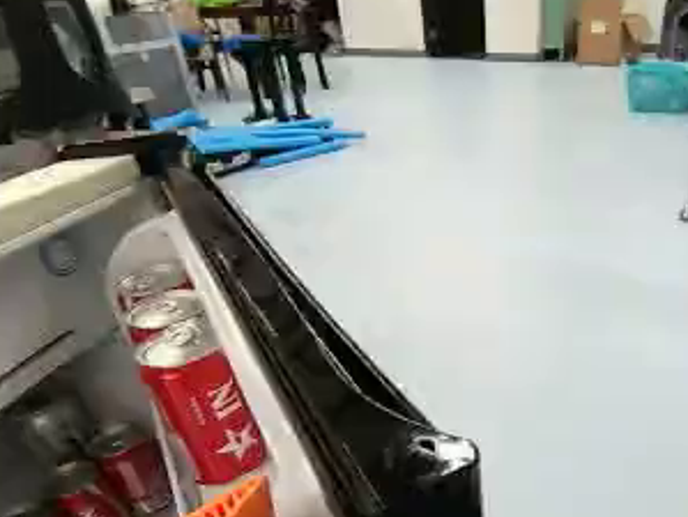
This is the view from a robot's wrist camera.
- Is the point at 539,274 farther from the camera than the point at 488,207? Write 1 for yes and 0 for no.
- 0
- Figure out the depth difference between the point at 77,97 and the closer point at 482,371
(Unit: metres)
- 0.59 m
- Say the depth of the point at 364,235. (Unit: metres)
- 2.43 m
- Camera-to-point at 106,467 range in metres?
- 0.64 m
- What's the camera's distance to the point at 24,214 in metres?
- 0.44 m
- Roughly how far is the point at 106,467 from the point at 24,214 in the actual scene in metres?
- 0.33 m
